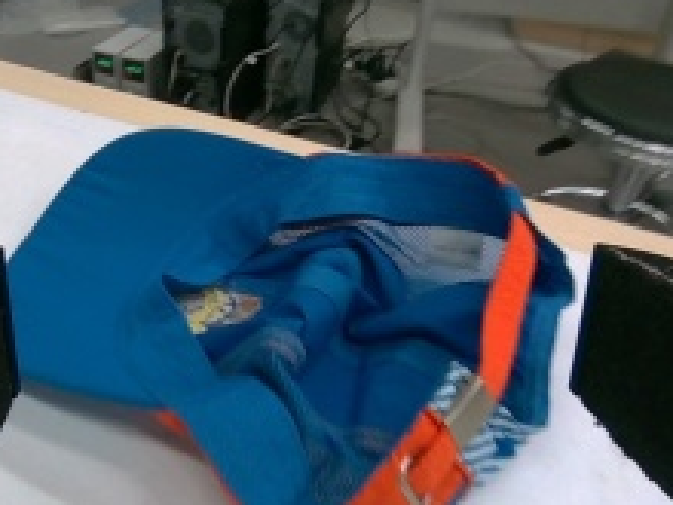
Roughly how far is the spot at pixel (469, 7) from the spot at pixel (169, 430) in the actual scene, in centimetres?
174.2 centimetres.
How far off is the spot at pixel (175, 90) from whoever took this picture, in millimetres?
1624 millimetres.
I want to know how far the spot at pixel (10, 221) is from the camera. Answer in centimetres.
32.8 centimetres.
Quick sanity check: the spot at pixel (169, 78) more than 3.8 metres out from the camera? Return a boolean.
False
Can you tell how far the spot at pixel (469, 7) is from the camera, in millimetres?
1791 millimetres.
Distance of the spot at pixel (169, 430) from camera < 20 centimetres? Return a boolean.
False
